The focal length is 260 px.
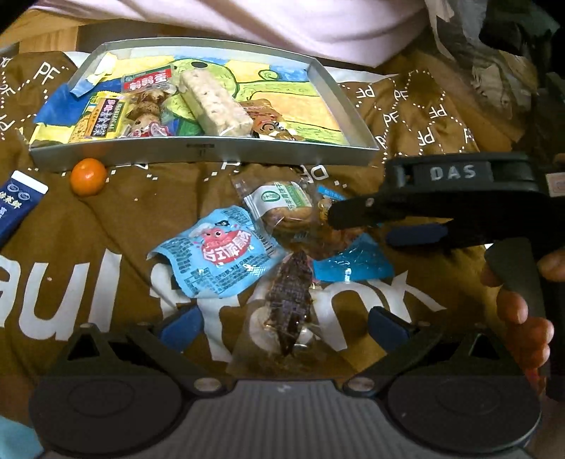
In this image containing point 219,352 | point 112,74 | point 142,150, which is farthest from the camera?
point 112,74

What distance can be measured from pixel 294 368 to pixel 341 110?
12.62 inches

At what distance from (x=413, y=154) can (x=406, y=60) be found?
37.5 cm

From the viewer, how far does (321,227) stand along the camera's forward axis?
0.21 meters

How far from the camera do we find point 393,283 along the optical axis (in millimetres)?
187

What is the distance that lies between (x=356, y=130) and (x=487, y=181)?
9.49 inches

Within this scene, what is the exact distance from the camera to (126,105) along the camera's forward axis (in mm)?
217

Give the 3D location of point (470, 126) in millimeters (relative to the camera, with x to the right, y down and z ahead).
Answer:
(396, -253, 408)

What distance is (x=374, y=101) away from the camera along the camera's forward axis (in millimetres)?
352

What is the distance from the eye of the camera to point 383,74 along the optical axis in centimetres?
47.9

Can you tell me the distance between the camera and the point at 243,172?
23.4 cm

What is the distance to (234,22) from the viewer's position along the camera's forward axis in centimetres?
30.2

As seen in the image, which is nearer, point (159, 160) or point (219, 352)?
point (219, 352)

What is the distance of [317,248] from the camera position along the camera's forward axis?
0.20 m

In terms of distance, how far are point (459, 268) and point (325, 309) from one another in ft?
0.44

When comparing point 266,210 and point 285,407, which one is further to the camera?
point 266,210

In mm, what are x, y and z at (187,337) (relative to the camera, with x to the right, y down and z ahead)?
(-46, 44, 113)

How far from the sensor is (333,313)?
166mm

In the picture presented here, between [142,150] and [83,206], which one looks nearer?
[83,206]

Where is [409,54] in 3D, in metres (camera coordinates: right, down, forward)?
(0.319, -0.487, 0.476)

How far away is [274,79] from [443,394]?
419mm

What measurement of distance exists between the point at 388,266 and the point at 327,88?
0.29m

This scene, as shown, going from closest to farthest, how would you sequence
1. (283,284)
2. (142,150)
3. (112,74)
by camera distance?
1. (283,284)
2. (142,150)
3. (112,74)
